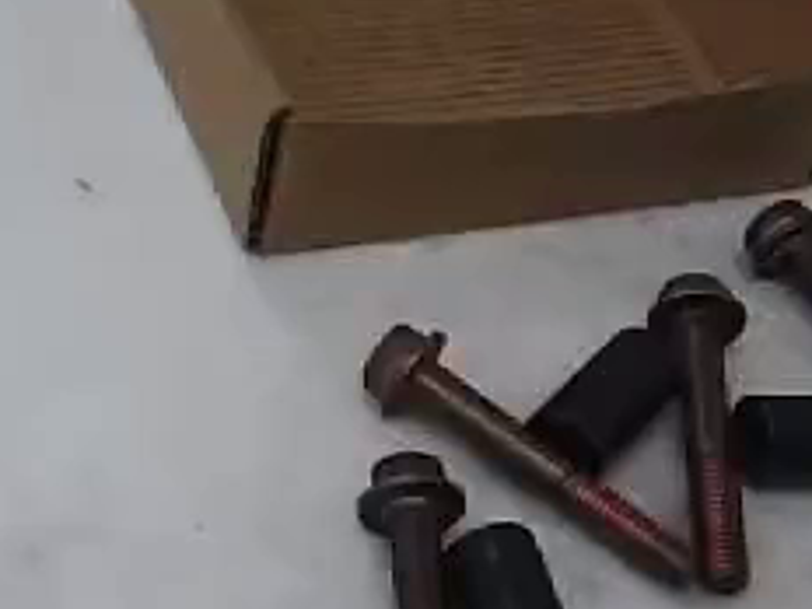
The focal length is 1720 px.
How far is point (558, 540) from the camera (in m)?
0.330
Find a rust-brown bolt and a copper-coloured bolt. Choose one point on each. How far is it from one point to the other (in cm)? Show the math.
Rust-brown bolt: pixel (407, 376), depth: about 33.5 cm
Copper-coloured bolt: pixel (698, 313), depth: about 36.1 cm
Offset in the image plane: about 6.4 cm
Depth offset = 36.1 - 33.5 = 2.6 cm
Straight-line distance = sqrt(offset in the image plane^2 + depth offset^2) = sqrt(6.4^2 + 2.6^2) = 6.9 cm
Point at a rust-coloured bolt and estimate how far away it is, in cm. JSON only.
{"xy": [789, 253], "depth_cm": 38.3}
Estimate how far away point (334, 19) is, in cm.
43.6
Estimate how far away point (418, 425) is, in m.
0.345
